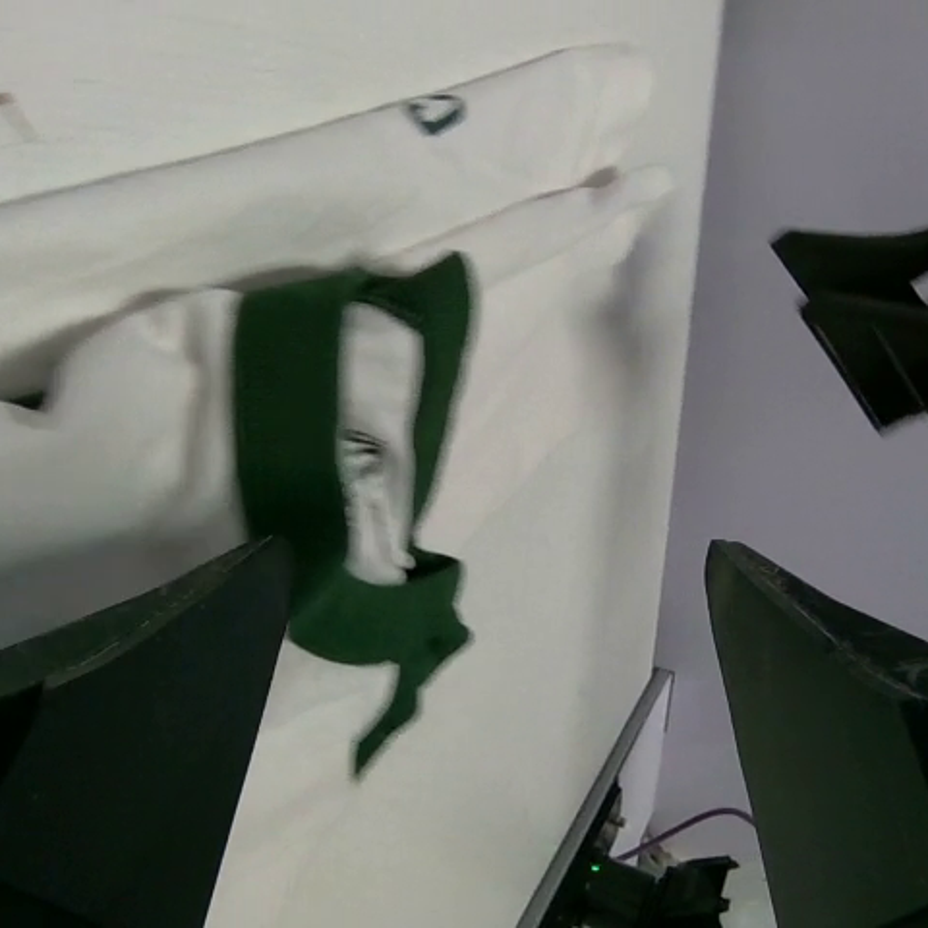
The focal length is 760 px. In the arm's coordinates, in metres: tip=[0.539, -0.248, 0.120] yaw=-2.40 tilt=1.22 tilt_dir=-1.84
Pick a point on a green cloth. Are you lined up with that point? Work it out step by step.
Green cloth: at (350, 619)
Going straight down, the gripper lands at: (259, 508)
Error right in the image ~ 0.032 m
Error up in the image ~ -0.047 m
Image right, in the arm's axes = (cos(yaw), sin(yaw)) = (cos(-2.40), sin(-2.40)) = (-0.737, -0.675)
Image up, in the arm's axes = (-sin(yaw), cos(yaw)) = (0.675, -0.737)
Move = error right * image right + error up * image up = 0.032 * (-0.737, -0.675) + (-0.047) * (0.675, -0.737) = (-0.055, 0.013) m
New position = tip + move = (0.539, -0.248) + (-0.055, 0.013) = (0.484, -0.235) m
Distance to move = sqrt((-0.055)**2 + 0.013**2) = 0.057 m
Lined up (within 0.02 m)? 0.057 >= 0.02, so no
